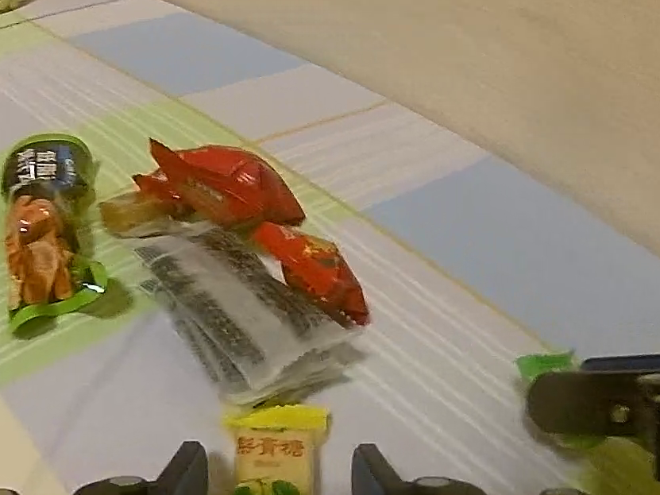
the red candy at [313, 265] how wide
=> 0.8 inches
Estimate how far from the lens the red candy at [313, 265] is.
Options: 7.5 inches | 12.3 inches
=> 7.5 inches
